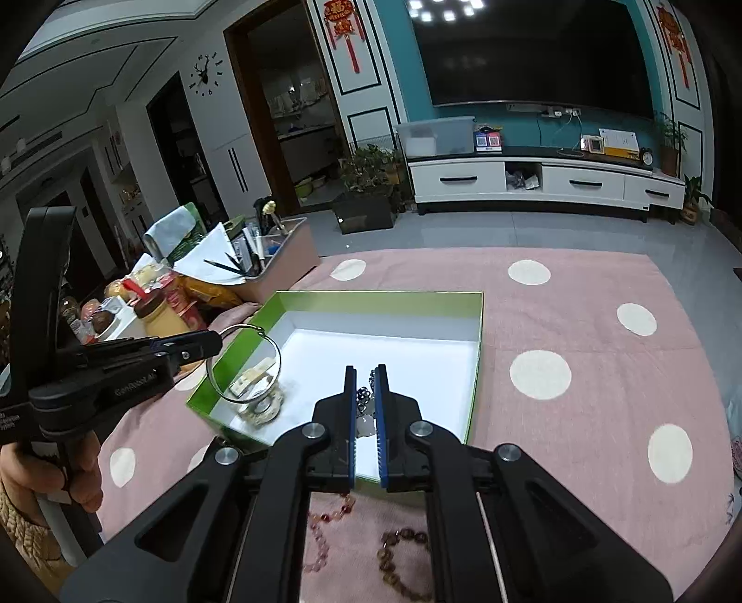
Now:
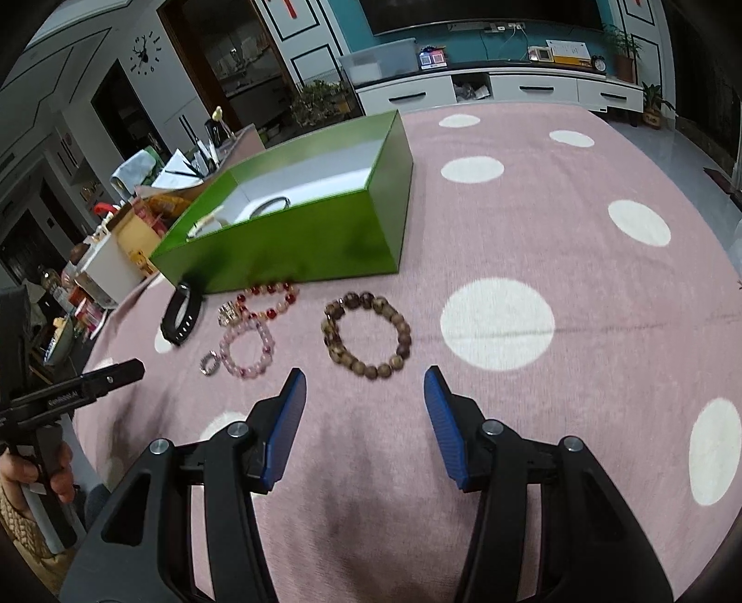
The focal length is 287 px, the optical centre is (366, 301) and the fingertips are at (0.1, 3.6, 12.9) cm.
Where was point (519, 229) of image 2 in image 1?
[567, 476]
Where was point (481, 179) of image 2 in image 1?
[548, 395]
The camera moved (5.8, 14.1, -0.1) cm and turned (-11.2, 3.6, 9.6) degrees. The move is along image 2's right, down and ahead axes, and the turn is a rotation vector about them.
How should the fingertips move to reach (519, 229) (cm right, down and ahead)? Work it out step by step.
In image 1: (567, 476)
Lens distortion: too large to triangulate
Depth: about 20.1 cm
Right of the camera: about 12.3 cm
Down from the camera: about -5.8 cm
Offset = (right, down, depth) - fingertips = (12.3, -5.8, 20.1) - (0.1, 3.6, 12.9) = (12.2, -9.4, 7.2) cm
Would the fingertips close on that exact spot? no
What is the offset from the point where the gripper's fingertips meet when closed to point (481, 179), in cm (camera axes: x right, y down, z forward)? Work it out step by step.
In image 1: (548, 395)
Lens distortion: too large to triangulate
Depth: about 26.1 cm
Right of the camera: about 11.9 cm
Down from the camera: about -12.7 cm
Offset = (right, down, depth) - fingertips = (11.9, -12.7, 26.1) - (0.1, 3.6, 12.9) = (11.8, -16.3, 13.2) cm
Would the fingertips close on that exact spot? no
